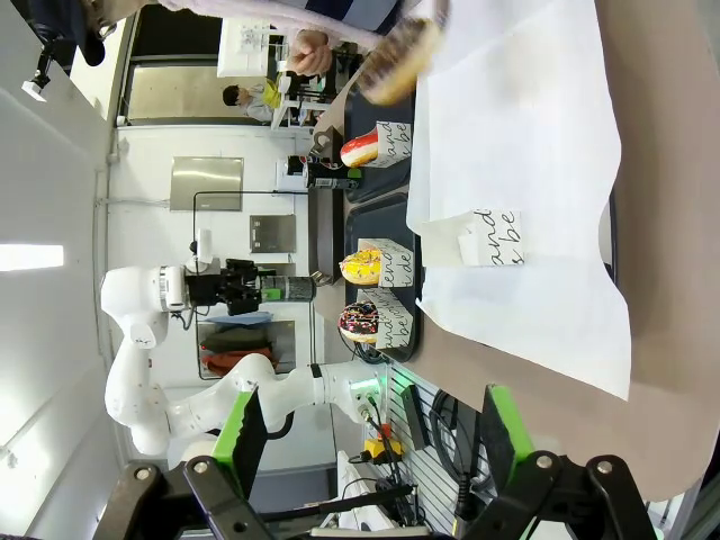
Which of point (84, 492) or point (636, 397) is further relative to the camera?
point (84, 492)

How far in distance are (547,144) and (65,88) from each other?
294.2 cm

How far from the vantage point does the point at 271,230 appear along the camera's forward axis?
3774 millimetres

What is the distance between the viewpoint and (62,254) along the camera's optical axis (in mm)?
2305

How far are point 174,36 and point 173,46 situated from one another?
0.12 meters

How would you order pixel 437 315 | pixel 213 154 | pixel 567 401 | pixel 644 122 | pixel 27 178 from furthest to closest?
pixel 213 154, pixel 27 178, pixel 437 315, pixel 567 401, pixel 644 122

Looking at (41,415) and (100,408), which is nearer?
(41,415)

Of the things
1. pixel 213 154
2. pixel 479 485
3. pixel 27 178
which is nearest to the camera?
pixel 479 485

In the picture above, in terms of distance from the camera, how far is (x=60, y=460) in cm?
201.9

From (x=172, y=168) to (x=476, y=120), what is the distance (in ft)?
11.68

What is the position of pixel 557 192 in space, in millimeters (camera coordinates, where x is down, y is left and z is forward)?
(-69, -155, 301)

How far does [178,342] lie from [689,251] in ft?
12.89

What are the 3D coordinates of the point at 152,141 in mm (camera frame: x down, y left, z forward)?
(-1241, 1927, 3209)

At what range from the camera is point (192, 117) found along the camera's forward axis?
3.44 metres

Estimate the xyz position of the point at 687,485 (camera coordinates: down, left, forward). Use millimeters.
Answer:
(141, -220, 189)

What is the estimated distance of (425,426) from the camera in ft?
2.81

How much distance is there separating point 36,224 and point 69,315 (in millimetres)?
794

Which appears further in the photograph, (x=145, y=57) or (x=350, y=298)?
(x=145, y=57)

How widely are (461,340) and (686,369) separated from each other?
11.50 inches

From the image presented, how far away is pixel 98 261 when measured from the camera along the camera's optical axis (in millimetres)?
2948

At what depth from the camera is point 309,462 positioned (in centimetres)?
393.5

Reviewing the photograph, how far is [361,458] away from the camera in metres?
1.04

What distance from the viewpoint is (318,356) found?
4100 millimetres
